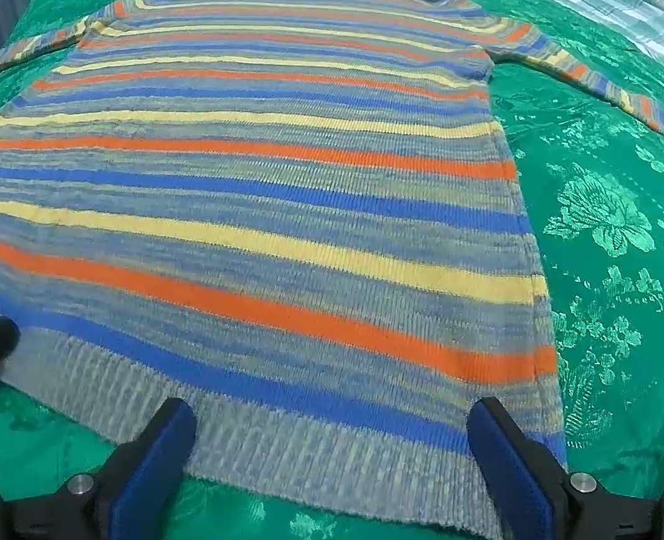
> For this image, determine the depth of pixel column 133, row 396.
That's 99 millimetres.
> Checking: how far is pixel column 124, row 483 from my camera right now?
Looks like 64 millimetres.
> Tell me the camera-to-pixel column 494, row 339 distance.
111 millimetres.
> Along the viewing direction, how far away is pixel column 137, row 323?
Around 113 millimetres.
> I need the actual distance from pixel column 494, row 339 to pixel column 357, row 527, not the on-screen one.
Somewhere around 69 millimetres.
